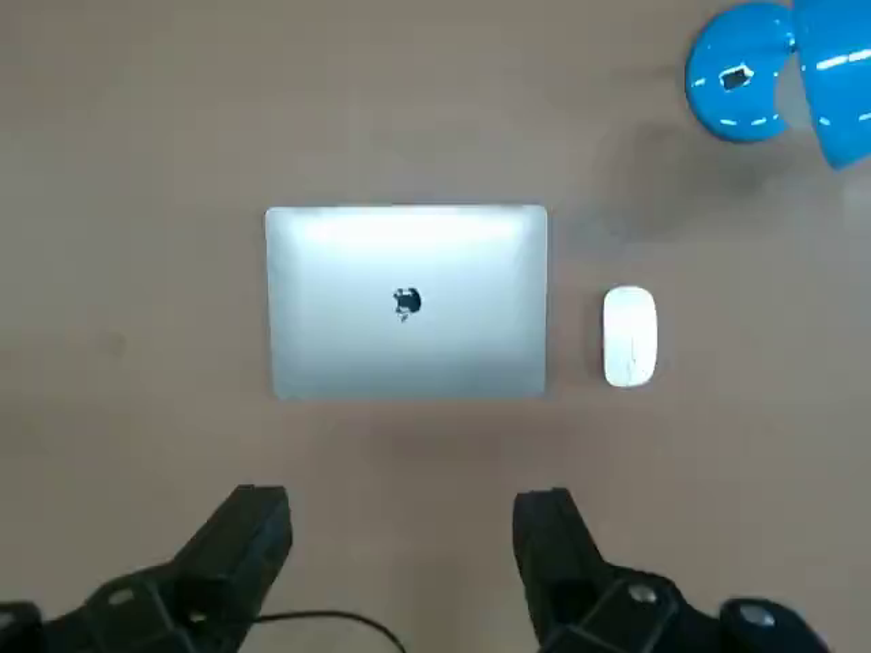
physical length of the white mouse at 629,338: 11.3 cm
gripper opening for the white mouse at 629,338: 6.0 cm
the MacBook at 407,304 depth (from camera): 57.9 cm
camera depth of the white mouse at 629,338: 57.9 cm
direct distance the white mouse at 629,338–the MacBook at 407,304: 24.7 cm
